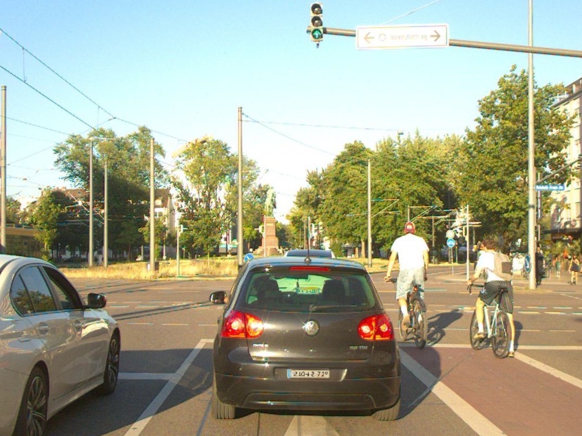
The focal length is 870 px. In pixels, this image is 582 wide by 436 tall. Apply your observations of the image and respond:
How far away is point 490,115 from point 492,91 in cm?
1164

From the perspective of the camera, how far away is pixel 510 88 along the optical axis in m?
59.2

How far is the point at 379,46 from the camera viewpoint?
20131 mm

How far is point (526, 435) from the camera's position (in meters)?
7.35

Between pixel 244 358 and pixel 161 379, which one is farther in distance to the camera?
pixel 161 379

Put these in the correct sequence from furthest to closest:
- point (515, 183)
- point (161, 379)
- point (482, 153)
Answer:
1. point (482, 153)
2. point (515, 183)
3. point (161, 379)

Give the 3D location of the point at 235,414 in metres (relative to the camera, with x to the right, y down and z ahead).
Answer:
(-0.48, 1.65, 7.62)

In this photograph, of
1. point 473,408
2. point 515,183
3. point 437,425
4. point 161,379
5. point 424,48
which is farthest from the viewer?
point 515,183

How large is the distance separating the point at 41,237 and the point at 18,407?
178 ft

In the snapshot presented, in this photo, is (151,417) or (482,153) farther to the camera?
(482,153)

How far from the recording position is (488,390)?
981 cm

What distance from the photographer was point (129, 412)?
8.24 meters

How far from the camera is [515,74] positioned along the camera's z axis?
6053 cm

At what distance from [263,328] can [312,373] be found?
659 mm

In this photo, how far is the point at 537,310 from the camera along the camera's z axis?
22159 mm

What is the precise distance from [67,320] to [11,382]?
4.55 feet

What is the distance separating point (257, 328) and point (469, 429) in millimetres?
2080

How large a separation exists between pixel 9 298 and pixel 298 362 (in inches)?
92.3

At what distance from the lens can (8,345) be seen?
237 inches

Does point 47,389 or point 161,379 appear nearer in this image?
point 47,389

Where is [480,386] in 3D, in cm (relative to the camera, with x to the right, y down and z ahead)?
(220, 187, 1003)

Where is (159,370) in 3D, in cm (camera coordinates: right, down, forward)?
(-168, 184, 1104)

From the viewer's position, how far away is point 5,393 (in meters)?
5.86
